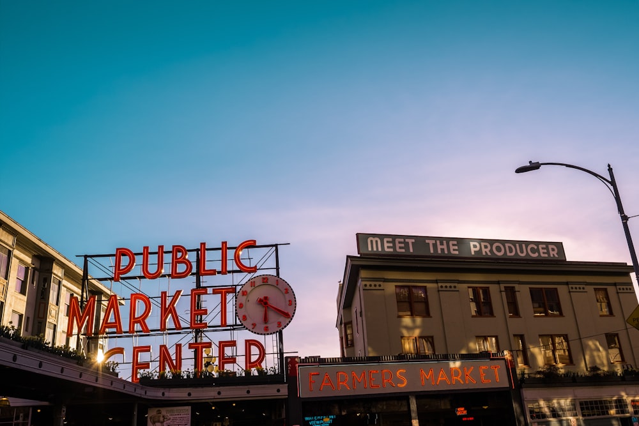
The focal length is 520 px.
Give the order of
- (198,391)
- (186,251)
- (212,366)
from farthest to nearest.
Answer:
(186,251), (212,366), (198,391)

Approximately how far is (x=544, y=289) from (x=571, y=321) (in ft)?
9.15

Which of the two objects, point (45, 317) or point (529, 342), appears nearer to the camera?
point (529, 342)

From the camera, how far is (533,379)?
31828 millimetres

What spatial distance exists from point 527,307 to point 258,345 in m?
18.9

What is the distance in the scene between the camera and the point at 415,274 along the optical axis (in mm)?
36094

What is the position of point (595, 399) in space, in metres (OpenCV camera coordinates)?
(17.01, 11.48, 32.28)

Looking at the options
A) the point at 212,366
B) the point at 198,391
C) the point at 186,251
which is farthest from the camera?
the point at 186,251

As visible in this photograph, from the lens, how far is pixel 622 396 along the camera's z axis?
32.8 metres

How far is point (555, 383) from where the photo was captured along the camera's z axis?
3173cm

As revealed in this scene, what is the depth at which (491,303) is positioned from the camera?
36.5m

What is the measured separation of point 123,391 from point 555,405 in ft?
80.8

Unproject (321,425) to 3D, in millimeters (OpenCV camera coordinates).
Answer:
(87, 11651, 28719)

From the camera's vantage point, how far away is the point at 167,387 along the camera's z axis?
102ft

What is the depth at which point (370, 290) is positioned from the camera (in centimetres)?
3472

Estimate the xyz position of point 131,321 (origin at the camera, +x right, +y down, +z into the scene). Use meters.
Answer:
(-13.58, 7.84, 37.84)

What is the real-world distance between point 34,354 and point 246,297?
71.4 ft

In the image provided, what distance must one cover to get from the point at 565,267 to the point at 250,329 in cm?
2318

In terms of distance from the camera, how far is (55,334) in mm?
48344

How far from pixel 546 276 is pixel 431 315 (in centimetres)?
975

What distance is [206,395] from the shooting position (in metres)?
28.1

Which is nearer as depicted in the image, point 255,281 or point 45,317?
point 255,281

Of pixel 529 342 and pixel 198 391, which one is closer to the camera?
pixel 198 391
